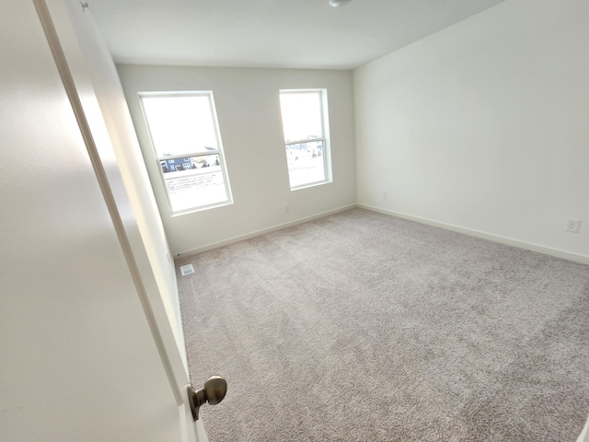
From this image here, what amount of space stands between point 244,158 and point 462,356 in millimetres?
3071

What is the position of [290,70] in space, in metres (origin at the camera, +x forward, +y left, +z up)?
(3.38, 0.06, 2.13)

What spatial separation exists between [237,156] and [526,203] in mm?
3334

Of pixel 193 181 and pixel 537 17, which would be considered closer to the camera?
pixel 537 17

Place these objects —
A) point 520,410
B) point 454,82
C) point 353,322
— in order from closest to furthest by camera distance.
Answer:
point 520,410
point 353,322
point 454,82

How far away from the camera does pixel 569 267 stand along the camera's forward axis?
2.15m

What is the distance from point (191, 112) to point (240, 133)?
641mm

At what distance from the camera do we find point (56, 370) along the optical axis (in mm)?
202

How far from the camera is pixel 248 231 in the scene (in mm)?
3652

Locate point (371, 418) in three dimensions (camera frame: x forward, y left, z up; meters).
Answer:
(1.21, -0.39, -1.00)

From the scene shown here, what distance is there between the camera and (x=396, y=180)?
3.72 m

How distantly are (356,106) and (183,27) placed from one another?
284 centimetres

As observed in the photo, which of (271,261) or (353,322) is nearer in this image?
(353,322)

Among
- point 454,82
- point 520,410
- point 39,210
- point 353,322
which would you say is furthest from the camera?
point 454,82

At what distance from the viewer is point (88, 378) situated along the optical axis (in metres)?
0.25

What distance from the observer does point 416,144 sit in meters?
3.28

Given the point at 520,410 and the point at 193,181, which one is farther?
the point at 193,181

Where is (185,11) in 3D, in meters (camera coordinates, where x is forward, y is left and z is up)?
(1.73, 0.79, 1.51)

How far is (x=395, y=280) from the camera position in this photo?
2260 millimetres

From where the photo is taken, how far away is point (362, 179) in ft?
14.2

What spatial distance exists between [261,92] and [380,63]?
68.8 inches

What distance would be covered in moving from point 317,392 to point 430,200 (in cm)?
292

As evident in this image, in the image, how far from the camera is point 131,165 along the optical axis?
60.1 inches
